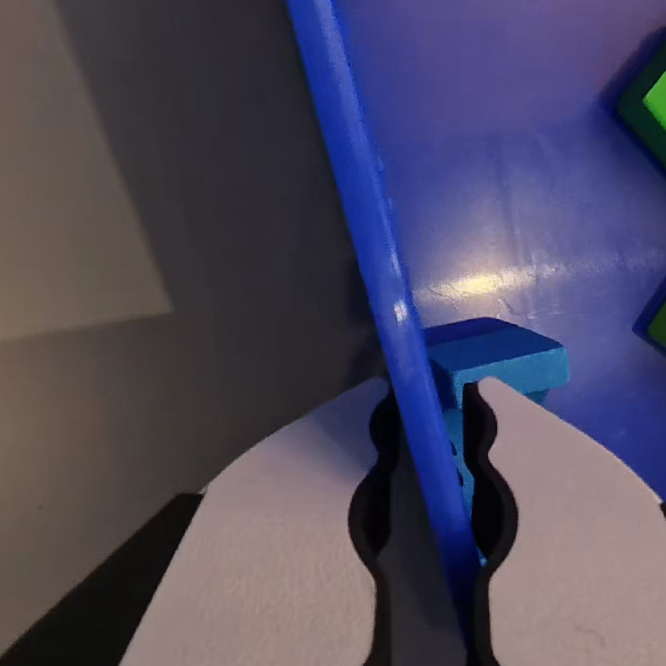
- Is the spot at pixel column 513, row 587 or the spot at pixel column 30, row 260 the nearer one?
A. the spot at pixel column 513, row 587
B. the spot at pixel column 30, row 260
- A
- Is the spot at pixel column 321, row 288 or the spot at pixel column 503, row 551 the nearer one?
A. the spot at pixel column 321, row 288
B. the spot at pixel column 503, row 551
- B
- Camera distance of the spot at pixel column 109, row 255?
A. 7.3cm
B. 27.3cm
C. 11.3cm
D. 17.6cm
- D
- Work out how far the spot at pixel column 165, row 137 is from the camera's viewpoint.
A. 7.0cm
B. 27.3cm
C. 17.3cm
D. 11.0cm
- C
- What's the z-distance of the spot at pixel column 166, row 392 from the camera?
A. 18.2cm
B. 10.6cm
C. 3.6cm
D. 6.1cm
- A
